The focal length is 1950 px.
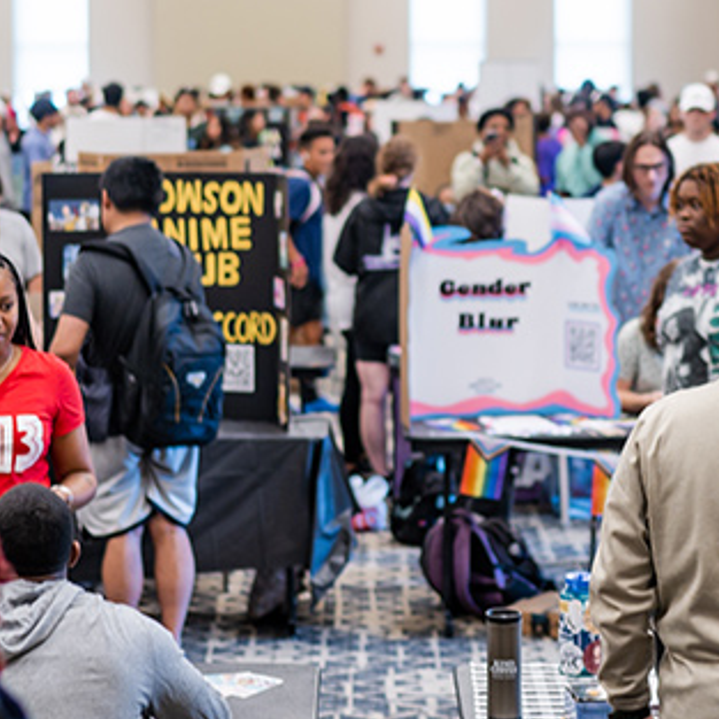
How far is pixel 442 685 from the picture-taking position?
6.43m

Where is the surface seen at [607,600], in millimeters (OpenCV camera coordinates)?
(412, 400, 3329)

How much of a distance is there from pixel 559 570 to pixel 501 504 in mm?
347

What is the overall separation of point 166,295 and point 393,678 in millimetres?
1592

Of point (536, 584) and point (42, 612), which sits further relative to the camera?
point (536, 584)

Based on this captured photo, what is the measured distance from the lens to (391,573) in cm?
790

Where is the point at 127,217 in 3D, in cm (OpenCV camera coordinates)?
(-69, -42, 576)

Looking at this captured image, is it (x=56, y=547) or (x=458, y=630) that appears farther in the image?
(x=458, y=630)

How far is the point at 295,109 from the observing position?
1749 centimetres

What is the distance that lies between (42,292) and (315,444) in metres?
1.23

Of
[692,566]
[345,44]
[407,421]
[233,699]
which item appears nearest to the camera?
[692,566]

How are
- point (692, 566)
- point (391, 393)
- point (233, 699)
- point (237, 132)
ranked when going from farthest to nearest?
point (237, 132) → point (391, 393) → point (233, 699) → point (692, 566)

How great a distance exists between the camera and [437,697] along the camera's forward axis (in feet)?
20.7

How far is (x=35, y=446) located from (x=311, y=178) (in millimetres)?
6050

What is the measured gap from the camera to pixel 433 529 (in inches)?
279

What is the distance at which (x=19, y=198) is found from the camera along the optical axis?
15.3m

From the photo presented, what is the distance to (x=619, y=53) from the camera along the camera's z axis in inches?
1048

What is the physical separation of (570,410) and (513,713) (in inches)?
123

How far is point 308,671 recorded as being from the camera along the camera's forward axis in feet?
14.0

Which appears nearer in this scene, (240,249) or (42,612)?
(42,612)

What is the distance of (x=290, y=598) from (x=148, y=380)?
1.49m

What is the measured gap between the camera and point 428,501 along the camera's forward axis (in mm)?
7547

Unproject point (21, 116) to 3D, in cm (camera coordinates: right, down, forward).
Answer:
(-466, -335, 2650)
